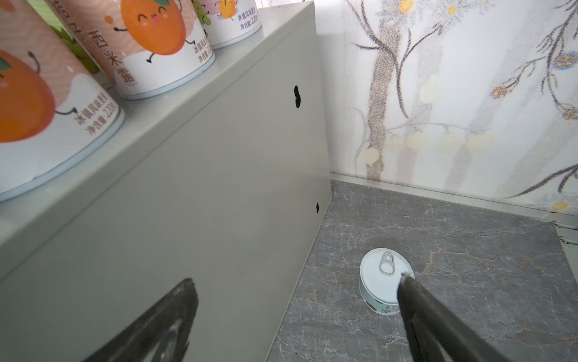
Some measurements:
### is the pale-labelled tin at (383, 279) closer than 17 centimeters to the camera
No

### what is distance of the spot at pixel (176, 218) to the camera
About 12.9 centimeters

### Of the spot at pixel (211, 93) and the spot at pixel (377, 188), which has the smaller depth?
The spot at pixel (211, 93)

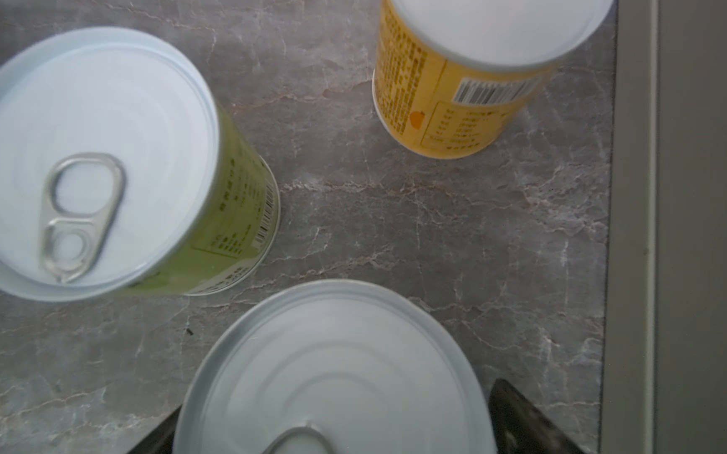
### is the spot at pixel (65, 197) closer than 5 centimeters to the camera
No

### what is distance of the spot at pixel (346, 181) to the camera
About 14.1 centimeters

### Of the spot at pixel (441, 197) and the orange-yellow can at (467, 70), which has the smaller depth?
The orange-yellow can at (467, 70)

